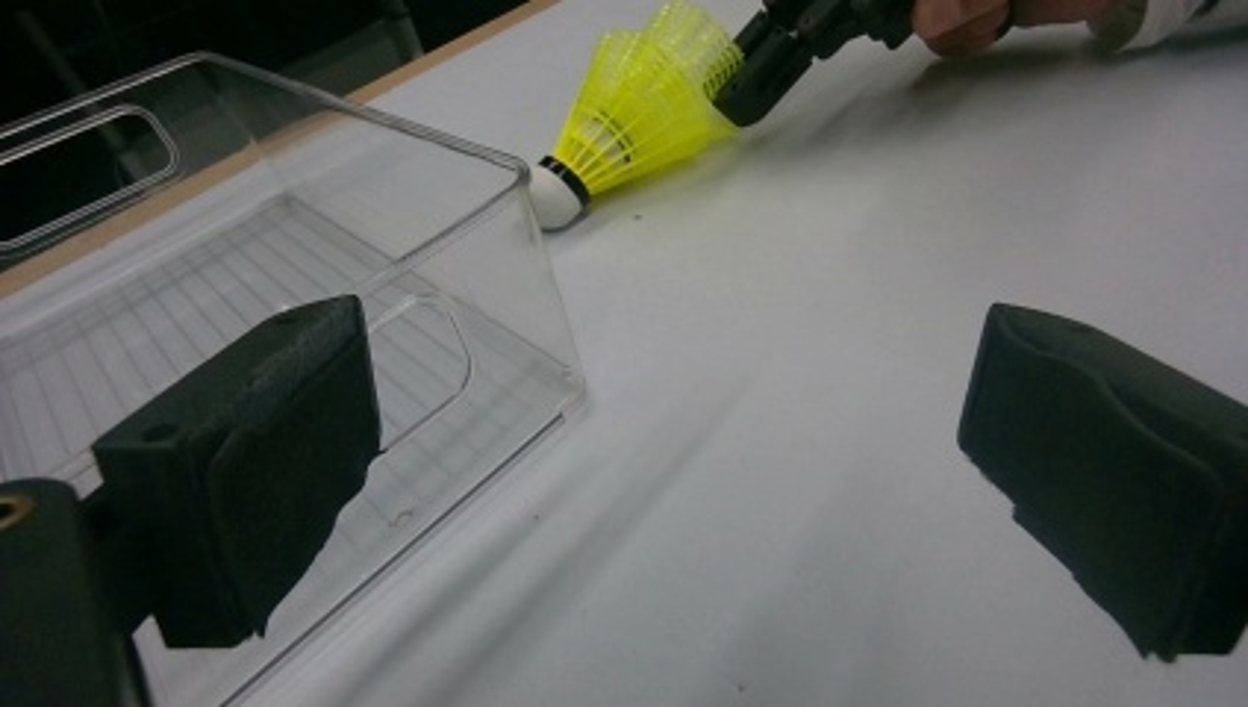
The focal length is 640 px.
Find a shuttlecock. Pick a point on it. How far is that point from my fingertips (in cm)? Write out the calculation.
Where the fingertips would meet: at (652, 326), depth ≈ 10.8 cm
Shuttlecock: at (643, 122), depth ≈ 26.8 cm
Forward = object depth − fingertip depth = 26.8 − 10.8 = 16.0 cm
Right of the fingertips ≈ 0.3 cm
Down from the fingertips ≈ -9.3 cm
Straight-line distance = √(forward² + right² + down²) = √(16.0² + 0.3² + (-9.3)²) = 18.5 cm
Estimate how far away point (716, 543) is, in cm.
16.2
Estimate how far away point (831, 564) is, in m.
0.153
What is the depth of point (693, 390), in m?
0.200
